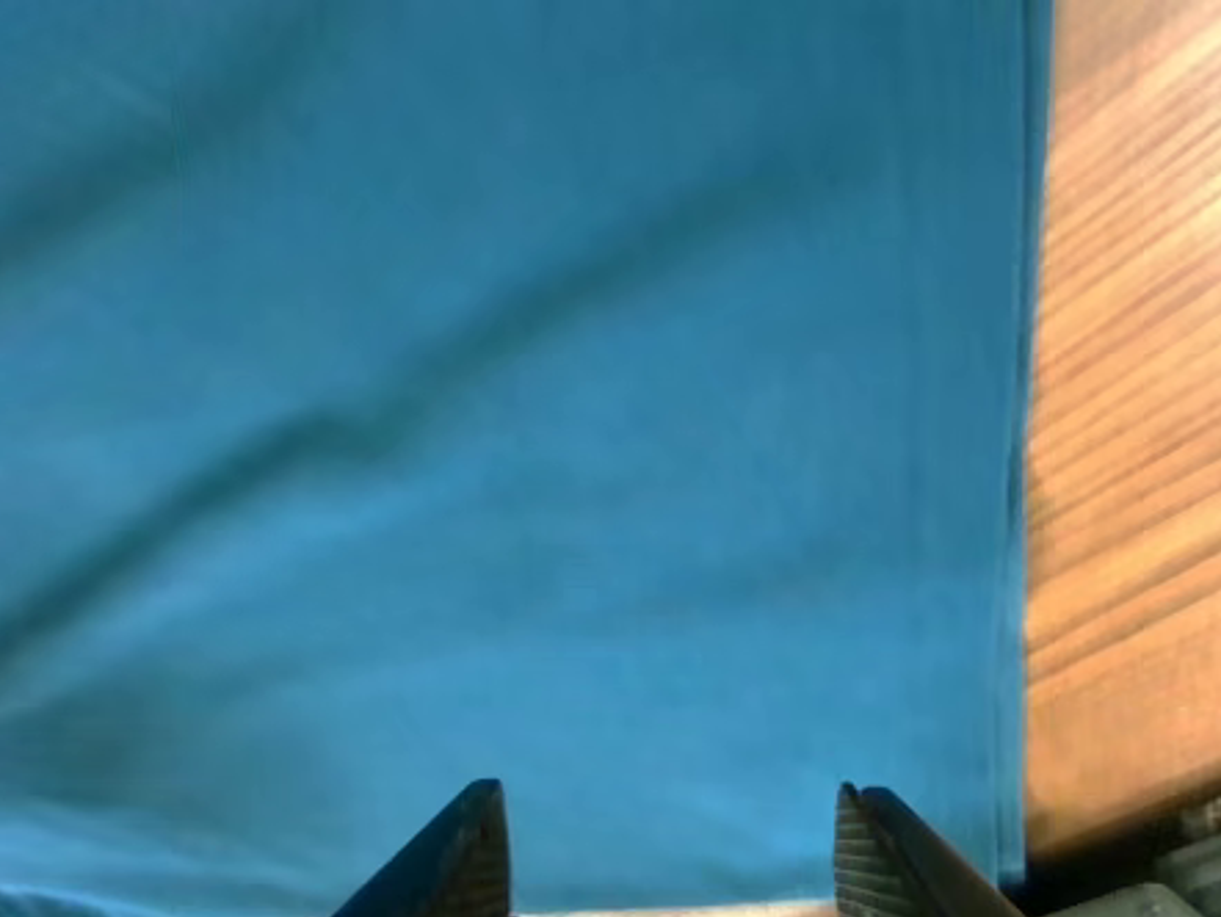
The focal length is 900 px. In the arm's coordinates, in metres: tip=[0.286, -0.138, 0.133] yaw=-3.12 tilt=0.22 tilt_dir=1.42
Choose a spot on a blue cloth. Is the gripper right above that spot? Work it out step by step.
Blue cloth: pixel (421, 343)
Spot straight below the gripper: (721, 268)
Gap right in the picture ~ -0.078 m
Gap up in the picture ~ -0.022 m
Picture right, in the arm's axes = (cos(yaw), sin(yaw)) = (cos(-3.12), sin(-3.12)) = (-1.000, -0.022)
Picture up, in the arm's axes = (-sin(yaw), cos(yaw)) = (0.022, -1.000)
Move = gap right * picture right + gap up * picture up = -0.078 * (-1.000, -0.022) + (-0.022) * (0.022, -1.000) = (0.078, 0.024) m
New position = tip + move = (0.286, -0.138) + (0.078, 0.024) = (0.364, -0.114) m
Length of the move = sqrt(0.078**2 + 0.024**2) = 0.082 m
Lined up (within 0.02 m)? 0.082 >= 0.02, so no
